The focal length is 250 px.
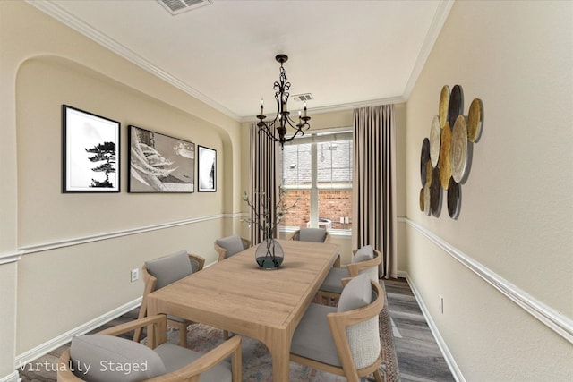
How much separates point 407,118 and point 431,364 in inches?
121

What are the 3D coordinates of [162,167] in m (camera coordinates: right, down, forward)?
(-1.60, -0.30, 3.18)

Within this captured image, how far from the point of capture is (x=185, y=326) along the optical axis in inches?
68.0

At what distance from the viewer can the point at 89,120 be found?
2303 mm

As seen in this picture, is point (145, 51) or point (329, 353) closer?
point (329, 353)

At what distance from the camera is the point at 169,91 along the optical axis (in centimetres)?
306

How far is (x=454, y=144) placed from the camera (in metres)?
1.62

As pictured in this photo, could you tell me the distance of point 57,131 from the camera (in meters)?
2.08

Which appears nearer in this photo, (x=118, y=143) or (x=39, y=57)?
(x=39, y=57)

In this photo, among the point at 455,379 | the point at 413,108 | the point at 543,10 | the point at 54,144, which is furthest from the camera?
the point at 413,108

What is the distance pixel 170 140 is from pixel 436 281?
135 inches

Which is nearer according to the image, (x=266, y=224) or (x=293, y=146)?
(x=266, y=224)

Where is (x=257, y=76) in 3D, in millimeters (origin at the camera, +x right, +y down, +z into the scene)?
(-356, -1401, 3010)

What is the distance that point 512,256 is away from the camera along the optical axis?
1.05 metres

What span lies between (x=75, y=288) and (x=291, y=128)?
357 centimetres

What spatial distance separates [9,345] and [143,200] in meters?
1.58

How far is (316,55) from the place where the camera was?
2.54 m

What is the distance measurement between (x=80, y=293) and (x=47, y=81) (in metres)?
1.85

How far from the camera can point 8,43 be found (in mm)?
1680

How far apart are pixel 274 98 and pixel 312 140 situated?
1.03m

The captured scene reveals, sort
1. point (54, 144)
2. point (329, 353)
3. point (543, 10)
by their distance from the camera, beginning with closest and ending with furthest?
1. point (543, 10)
2. point (329, 353)
3. point (54, 144)

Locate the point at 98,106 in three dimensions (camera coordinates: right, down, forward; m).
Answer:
(-1.84, -0.83, 2.42)

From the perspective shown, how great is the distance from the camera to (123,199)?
268 cm
